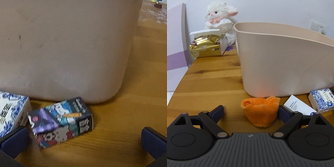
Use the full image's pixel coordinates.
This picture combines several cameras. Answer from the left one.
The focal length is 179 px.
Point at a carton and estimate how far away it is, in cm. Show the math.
Pixel: (62, 123)
Edge pixels: (32, 131), (91, 112)
Size in pixels = √((91 − 32)² + (131 − 112)²) = 62 px
Real size ≈ 5.0 cm
Distance from the camera = focal length × real size / size in pixels = 179 × 5.0 / 62 = 14.4 cm
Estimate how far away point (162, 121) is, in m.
0.169
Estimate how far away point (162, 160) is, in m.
0.070
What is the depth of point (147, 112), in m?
0.177
